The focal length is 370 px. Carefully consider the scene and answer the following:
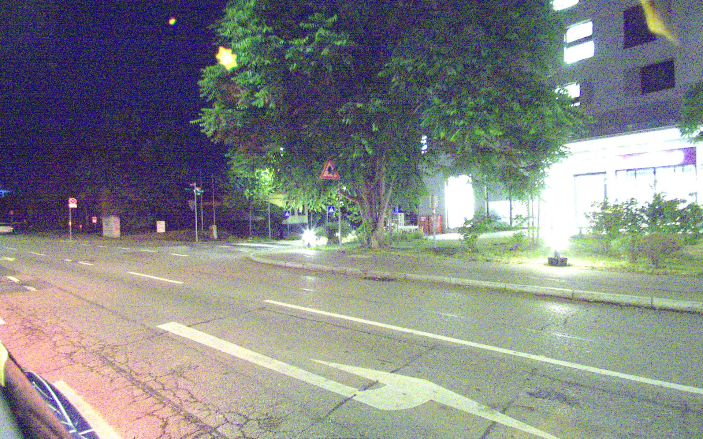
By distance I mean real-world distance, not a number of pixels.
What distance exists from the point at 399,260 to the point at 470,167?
16.6ft

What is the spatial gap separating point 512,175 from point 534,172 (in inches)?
101

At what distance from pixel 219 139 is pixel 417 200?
8.16 m

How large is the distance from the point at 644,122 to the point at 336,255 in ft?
51.3

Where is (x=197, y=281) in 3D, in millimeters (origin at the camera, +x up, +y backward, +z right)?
(-1436, -8545, -3470)

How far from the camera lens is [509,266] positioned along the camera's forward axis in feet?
28.3

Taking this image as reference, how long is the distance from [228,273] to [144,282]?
2053 millimetres

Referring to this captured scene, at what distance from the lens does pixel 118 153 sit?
97.1 ft

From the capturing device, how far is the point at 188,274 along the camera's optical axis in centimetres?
968

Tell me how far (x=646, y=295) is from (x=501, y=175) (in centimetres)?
541

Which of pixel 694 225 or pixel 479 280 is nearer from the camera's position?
pixel 479 280

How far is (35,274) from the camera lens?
33.2 feet

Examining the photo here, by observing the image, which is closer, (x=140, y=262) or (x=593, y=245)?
(x=593, y=245)

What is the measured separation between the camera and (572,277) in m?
7.24

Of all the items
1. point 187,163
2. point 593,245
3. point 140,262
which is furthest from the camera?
point 187,163

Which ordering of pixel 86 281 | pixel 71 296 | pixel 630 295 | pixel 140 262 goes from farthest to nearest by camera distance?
pixel 140 262, pixel 86 281, pixel 71 296, pixel 630 295

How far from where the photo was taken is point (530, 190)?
1067 centimetres

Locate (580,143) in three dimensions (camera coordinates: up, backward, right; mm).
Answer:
(3275, -16458, 10564)

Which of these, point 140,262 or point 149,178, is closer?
point 140,262

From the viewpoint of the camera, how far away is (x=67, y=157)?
3680cm

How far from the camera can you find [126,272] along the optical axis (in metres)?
10.3

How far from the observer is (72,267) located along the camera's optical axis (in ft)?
38.1

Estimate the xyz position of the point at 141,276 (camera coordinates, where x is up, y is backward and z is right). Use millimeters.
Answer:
(-1453, -9337, -5230)
